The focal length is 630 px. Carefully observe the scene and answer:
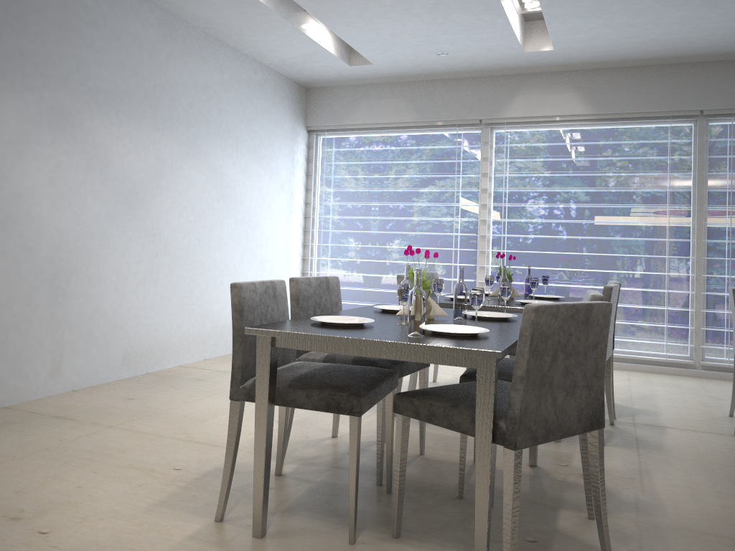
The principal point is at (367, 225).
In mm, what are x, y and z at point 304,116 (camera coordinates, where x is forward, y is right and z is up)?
(6349, -628, 1091)

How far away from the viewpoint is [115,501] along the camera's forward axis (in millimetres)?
2150

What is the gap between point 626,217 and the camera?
211 inches

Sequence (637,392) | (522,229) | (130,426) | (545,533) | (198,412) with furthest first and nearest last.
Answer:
(522,229) > (637,392) > (198,412) > (130,426) > (545,533)

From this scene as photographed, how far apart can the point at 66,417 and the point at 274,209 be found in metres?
2.98

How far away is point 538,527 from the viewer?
2.07 meters

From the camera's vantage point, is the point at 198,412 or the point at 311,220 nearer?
the point at 198,412

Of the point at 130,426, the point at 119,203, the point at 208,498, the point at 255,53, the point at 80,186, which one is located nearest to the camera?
the point at 208,498

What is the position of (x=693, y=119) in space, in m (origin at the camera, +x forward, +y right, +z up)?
(5.17, 2.66, 0.87)

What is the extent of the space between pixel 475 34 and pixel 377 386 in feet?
10.8

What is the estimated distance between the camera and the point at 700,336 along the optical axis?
505 centimetres

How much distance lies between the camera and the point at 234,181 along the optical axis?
5218mm

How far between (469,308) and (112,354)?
2.30 metres

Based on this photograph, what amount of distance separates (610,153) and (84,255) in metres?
4.20

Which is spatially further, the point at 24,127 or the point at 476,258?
the point at 476,258

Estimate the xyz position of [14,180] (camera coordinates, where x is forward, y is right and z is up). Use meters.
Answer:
(3.33, -1.85, 0.24)

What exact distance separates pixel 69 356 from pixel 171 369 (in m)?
0.89

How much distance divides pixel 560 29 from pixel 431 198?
6.70 ft

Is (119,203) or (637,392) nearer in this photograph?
(119,203)

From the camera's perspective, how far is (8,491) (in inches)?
86.9

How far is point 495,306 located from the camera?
3163mm

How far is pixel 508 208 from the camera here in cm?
574

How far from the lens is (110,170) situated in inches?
156
